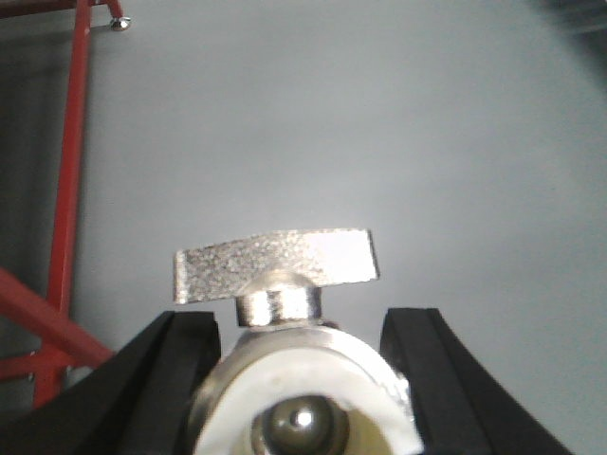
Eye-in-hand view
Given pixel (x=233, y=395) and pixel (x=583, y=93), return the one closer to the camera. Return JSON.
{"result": "pixel (x=233, y=395)"}
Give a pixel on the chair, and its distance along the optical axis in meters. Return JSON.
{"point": null, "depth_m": null}
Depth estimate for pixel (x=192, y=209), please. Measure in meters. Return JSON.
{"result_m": 1.38}
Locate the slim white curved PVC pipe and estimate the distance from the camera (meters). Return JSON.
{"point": null, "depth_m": null}
